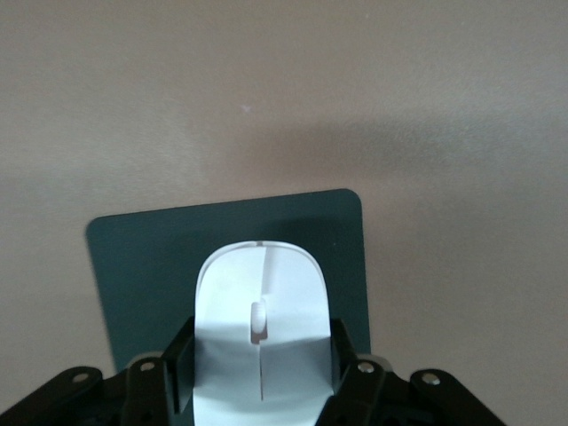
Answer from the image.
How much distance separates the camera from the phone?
I can't find the phone in this picture.
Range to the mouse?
5.2in
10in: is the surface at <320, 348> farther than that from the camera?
no
